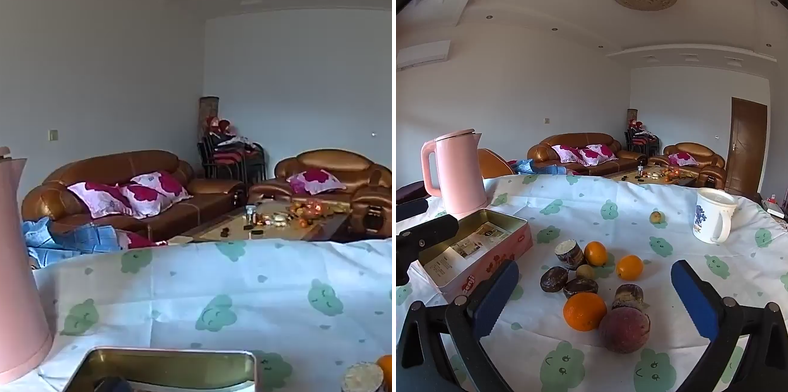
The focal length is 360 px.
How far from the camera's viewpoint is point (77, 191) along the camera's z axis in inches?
101.69

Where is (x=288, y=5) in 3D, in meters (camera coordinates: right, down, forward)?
(1.003, -2.551, 4.076)

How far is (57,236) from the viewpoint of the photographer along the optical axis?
1.451 m

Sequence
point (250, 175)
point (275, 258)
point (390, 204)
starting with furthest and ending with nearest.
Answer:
point (250, 175), point (390, 204), point (275, 258)

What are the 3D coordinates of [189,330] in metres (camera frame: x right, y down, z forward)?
(-0.011, 0.153, 0.392)

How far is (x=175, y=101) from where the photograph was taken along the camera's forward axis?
14.335 ft

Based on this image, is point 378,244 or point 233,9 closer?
point 378,244

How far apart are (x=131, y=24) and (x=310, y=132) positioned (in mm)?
2532

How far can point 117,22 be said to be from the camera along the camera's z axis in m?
3.364

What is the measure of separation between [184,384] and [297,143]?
14.390 ft

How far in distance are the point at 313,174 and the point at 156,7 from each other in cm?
271.9

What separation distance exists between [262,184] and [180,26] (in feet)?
7.846

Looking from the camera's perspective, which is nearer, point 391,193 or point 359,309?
point 359,309

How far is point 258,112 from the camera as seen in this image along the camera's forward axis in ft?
15.071

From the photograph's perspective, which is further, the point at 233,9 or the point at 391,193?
the point at 233,9

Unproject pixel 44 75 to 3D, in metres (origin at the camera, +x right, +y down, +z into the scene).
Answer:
(-1.309, -1.056, 2.717)

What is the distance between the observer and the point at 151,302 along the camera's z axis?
1.423 ft

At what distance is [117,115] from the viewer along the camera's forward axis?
11.565ft

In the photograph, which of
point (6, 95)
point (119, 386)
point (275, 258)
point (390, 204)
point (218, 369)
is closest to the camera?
point (119, 386)

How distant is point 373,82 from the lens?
3.858 meters

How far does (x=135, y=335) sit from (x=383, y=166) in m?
4.032

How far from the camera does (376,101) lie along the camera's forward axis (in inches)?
152.35

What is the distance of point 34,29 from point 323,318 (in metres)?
3.089
